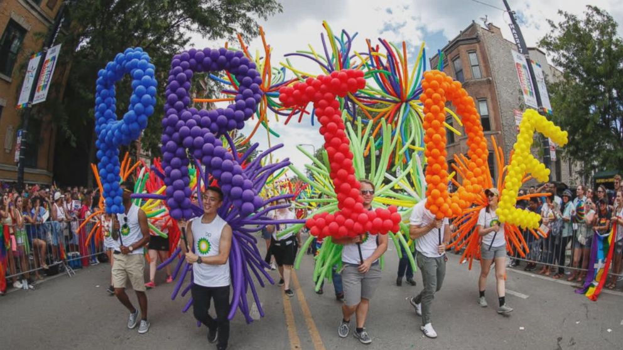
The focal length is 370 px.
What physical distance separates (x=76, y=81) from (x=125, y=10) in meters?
3.22

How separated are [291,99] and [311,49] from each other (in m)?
3.05

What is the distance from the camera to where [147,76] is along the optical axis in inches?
157

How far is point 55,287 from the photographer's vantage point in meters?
6.70

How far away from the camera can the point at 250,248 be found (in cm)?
418

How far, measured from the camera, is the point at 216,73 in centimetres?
1380

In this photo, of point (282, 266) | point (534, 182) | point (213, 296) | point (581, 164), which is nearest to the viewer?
point (213, 296)

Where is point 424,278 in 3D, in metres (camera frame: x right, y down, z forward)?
(1.34, 1.24, 4.36)

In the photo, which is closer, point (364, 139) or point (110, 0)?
point (364, 139)

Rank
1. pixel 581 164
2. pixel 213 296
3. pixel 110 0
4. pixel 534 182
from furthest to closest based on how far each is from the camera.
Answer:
1. pixel 534 182
2. pixel 581 164
3. pixel 110 0
4. pixel 213 296

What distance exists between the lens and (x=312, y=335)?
4172 millimetres

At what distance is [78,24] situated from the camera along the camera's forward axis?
1377cm

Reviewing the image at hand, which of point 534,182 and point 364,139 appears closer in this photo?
point 364,139

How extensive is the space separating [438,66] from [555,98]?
1166 centimetres

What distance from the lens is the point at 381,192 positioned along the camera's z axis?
4.46 meters

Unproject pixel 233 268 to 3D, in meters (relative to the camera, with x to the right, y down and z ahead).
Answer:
(-0.82, 0.99, 3.85)

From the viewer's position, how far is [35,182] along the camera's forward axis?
1447 centimetres

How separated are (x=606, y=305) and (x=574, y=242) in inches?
79.2

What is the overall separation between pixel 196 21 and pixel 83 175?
33.0ft

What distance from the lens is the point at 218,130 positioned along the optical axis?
386cm

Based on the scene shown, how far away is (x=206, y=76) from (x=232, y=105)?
39.4ft

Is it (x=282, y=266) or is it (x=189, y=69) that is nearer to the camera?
(x=189, y=69)

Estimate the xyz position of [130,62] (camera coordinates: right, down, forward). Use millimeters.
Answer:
(-2070, -1288, 4180)
